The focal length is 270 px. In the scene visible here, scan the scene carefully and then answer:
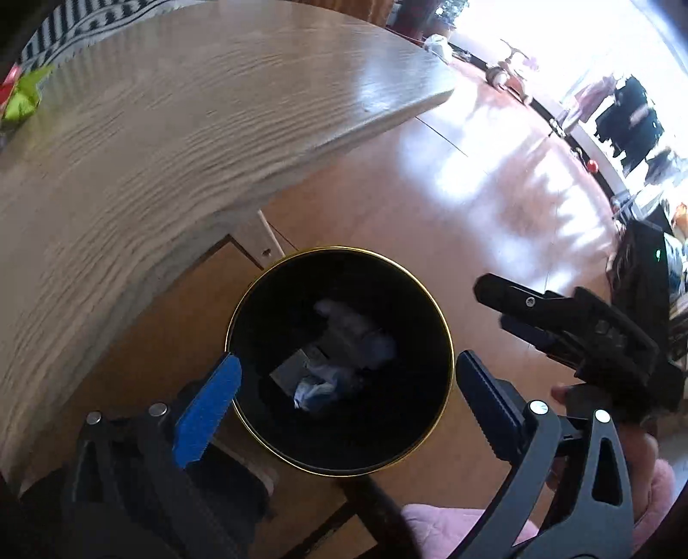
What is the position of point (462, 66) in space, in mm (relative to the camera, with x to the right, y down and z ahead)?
(1078, -1957, 1664)

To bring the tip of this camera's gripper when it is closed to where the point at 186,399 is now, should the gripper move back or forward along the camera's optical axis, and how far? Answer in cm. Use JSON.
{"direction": "back", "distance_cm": 6.0}

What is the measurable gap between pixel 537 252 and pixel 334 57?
3.359 feet

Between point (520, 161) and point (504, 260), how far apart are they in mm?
821

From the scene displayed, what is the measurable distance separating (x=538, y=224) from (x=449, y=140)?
0.529m

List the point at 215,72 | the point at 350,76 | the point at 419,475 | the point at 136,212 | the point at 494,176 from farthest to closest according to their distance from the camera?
the point at 494,176, the point at 419,475, the point at 350,76, the point at 215,72, the point at 136,212

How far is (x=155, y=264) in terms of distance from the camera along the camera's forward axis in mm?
63

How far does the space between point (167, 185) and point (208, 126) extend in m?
0.035

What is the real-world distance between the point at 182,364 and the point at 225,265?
21.5cm

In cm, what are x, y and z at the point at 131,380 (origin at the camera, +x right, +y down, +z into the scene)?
(-40.9, 19.6, 35.4)

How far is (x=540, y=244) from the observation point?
852 mm

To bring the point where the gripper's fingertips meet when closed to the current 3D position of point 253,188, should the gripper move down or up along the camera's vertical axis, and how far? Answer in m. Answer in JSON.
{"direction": "up", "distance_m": 0.065}

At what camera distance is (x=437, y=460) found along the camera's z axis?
1.490 ft

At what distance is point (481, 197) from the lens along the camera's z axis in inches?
32.80

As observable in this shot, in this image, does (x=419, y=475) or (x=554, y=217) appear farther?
(x=554, y=217)

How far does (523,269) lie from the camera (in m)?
0.756

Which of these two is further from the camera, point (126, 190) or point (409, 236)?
point (409, 236)

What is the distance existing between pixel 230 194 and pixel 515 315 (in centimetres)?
14.3

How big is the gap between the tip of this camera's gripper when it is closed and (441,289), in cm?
55.2

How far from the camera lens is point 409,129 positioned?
2.890 feet

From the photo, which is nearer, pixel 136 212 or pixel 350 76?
pixel 136 212

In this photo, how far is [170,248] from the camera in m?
0.066

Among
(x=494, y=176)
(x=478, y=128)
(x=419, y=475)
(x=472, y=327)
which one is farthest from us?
(x=478, y=128)

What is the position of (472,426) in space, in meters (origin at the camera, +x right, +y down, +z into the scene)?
(0.301, 0.349, 0.501)

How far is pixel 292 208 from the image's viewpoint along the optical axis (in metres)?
0.605

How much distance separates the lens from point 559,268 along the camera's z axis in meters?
0.843

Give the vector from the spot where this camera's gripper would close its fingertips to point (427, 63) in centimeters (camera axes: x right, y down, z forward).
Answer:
(7.7, -23.6, 4.7)
